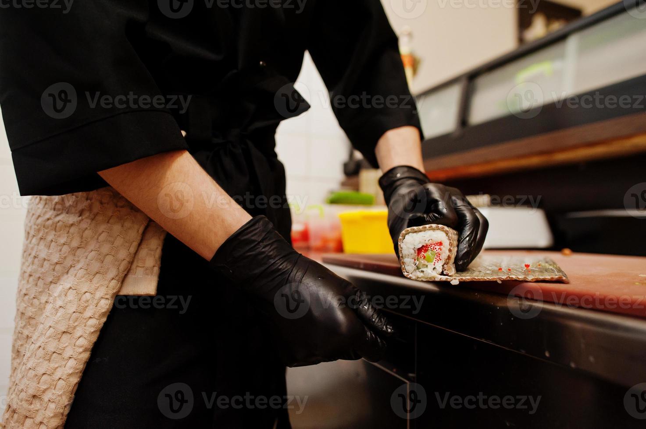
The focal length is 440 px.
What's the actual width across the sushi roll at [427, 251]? About 5.2cm
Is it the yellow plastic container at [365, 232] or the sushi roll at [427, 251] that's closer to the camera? The sushi roll
